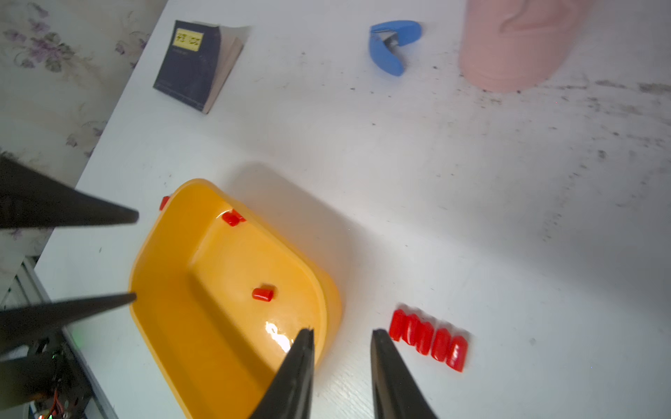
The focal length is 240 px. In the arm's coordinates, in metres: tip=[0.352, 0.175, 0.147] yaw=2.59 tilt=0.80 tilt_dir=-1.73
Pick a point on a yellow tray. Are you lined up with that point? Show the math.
Yellow tray: pixel (217, 336)
Spot straight below the gripper: (392, 305)
Gap right in the image ≈ -0.208 m
Gap up in the image ≈ -0.042 m
Image right, in the arm's axes = (cos(yaw), sin(yaw)) = (cos(2.59), sin(2.59)) = (-0.852, 0.524)
Image up, in the arm's axes = (-sin(yaw), cos(yaw)) = (-0.524, -0.852)
Move = gap right · image right + gap up · image up = -0.208 · (-0.852, 0.524) + (-0.042) · (-0.524, -0.852) = (0.199, -0.073) m
Goal = tip + move = (0.352, 0.175) + (0.199, -0.073) = (0.551, 0.102) m
Distance to move = √(0.199² + (-0.073)²) = 0.212 m
Lined up (within 0.02 m)? 0.212 ≥ 0.02, so no
